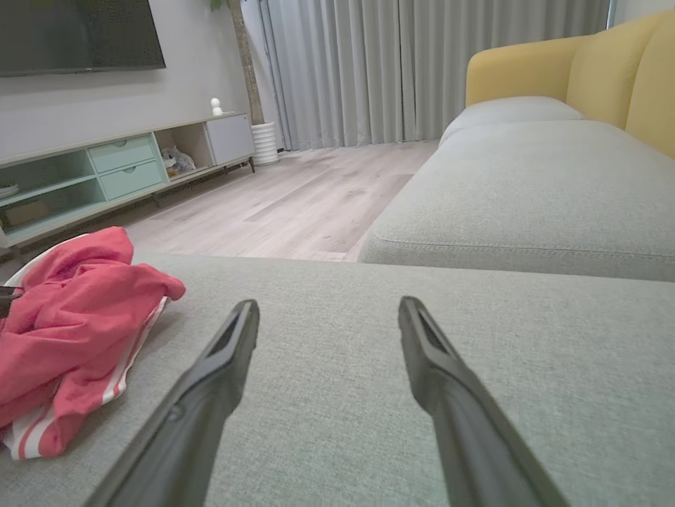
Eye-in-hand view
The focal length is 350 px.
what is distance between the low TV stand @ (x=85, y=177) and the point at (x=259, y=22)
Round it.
2.6 m
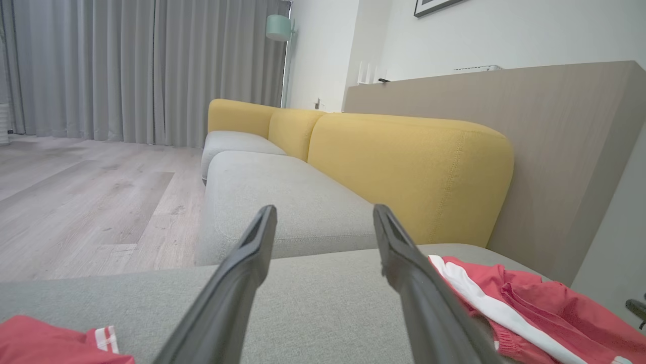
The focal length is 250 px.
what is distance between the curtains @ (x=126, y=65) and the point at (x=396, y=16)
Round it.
2.9 m
